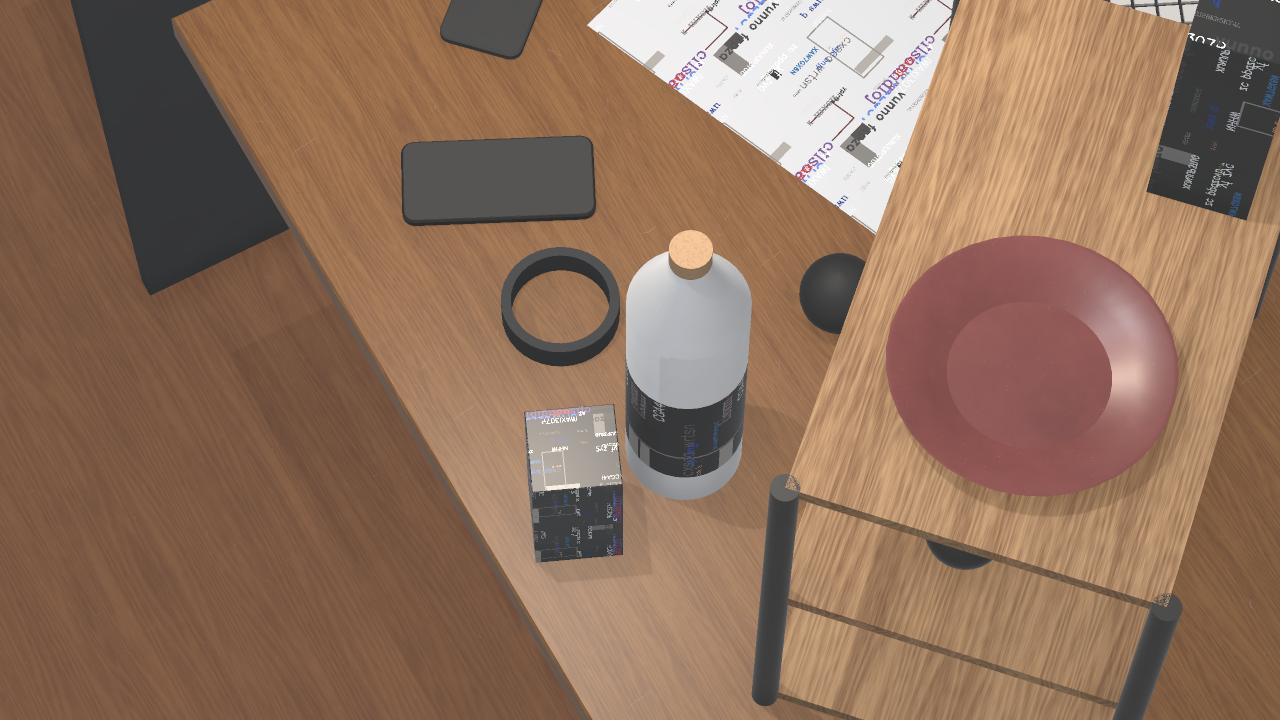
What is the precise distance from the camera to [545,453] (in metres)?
2.536

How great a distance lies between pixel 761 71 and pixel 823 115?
0.063 m

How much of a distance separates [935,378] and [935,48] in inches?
23.80

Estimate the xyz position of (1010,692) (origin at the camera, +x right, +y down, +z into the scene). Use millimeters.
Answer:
(270, 242, 2576)

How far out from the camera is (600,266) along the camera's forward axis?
8.923 ft

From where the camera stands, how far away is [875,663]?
2586mm

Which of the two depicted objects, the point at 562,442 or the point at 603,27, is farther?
the point at 603,27

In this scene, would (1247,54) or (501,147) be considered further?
(501,147)

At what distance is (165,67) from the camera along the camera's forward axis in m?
3.399

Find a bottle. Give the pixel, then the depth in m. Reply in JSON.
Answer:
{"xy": [686, 369], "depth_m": 2.463}

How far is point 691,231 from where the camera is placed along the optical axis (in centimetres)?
240.6

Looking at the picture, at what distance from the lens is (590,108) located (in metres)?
2.812

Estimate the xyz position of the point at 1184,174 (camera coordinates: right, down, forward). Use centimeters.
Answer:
(35.9, -12.2, 233.3)

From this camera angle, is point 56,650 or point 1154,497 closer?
point 1154,497

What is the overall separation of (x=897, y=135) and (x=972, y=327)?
510mm

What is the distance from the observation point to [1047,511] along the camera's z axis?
89.02 inches

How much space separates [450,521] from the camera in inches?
142.74

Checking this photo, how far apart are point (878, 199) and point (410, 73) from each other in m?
0.388
